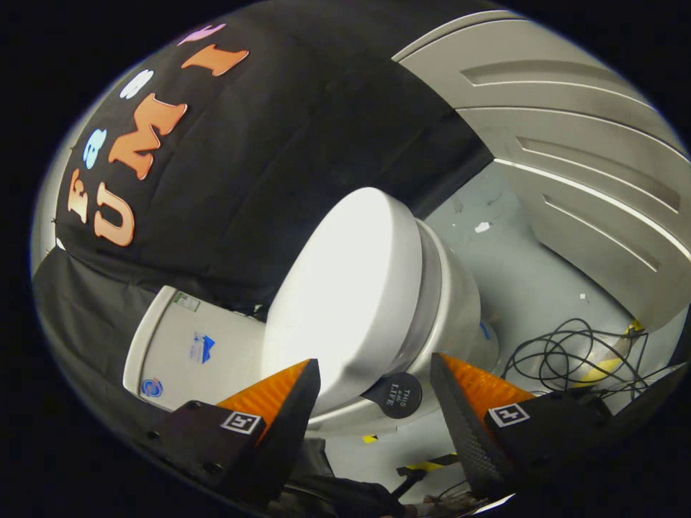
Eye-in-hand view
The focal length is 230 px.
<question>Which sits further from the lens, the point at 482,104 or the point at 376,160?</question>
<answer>The point at 376,160</answer>
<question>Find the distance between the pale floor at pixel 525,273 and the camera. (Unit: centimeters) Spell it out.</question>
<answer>Fifty-three centimetres</answer>
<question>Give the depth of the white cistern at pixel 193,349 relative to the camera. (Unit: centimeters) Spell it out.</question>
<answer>Forty-one centimetres</answer>
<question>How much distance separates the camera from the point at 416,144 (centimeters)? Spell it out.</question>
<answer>Ninety-three centimetres</answer>
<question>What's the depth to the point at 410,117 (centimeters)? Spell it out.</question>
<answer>Eighty-four centimetres</answer>
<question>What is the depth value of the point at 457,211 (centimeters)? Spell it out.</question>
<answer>Ninety-three centimetres</answer>
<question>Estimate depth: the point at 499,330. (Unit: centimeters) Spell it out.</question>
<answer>Fifty-one centimetres</answer>
